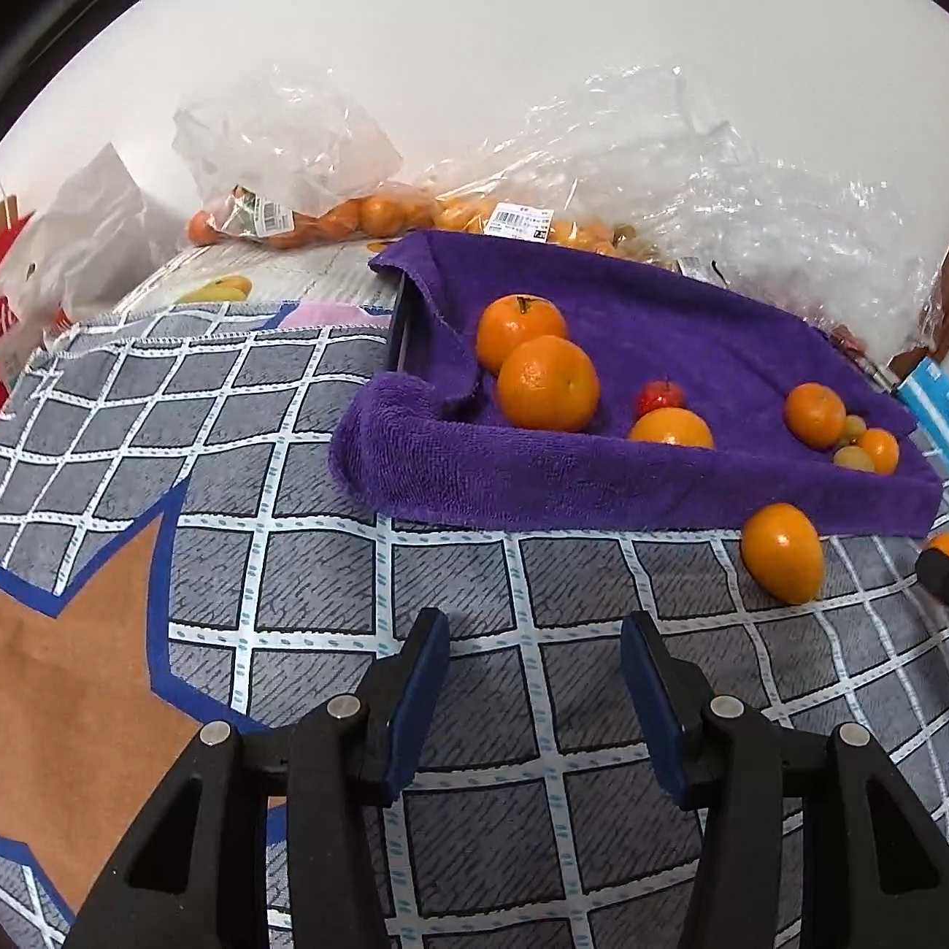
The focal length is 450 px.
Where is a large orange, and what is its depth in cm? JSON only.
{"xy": [548, 383], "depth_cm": 15.9}
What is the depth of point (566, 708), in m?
0.114
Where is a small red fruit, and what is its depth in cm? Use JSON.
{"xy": [661, 393], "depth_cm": 19.4}
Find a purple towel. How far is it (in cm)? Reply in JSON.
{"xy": [423, 446], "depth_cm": 12.5}
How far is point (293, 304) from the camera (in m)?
0.220
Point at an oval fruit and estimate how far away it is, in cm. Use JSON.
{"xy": [816, 413], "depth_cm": 22.2}
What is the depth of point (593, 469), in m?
0.140
